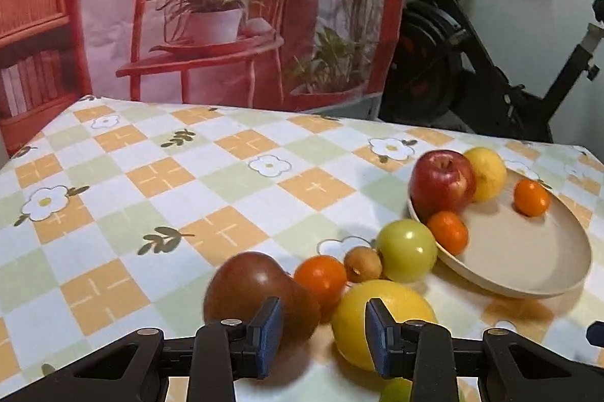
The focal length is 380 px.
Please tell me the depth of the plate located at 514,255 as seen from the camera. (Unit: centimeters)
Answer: 31.7 cm
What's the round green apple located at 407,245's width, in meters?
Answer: 0.041 m
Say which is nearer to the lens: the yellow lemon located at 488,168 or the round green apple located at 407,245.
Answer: The round green apple
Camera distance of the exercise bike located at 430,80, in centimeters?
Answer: 130.5 cm
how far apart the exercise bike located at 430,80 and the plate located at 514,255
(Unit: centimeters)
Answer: 114.9 cm
